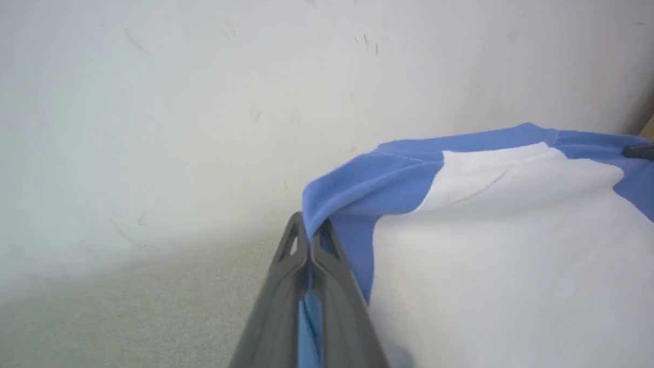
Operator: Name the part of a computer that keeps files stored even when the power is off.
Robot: The hard drive or SSD
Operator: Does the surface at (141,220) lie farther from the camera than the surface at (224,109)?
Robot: yes
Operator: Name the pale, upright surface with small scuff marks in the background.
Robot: A wall
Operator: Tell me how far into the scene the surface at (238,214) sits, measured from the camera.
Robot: The surface at (238,214) sits about 44.5 cm away.
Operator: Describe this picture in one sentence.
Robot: A gripper with dark fingers holds up part of a blue and white piece of fabric, which is stretched out to the right in front of a scuffed, pale wall.
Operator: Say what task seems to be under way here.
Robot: A garment or cloth seems to be being held up and spread out, perhaps to fold or hang it.
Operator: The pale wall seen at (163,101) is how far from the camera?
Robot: About 31.4 cm.
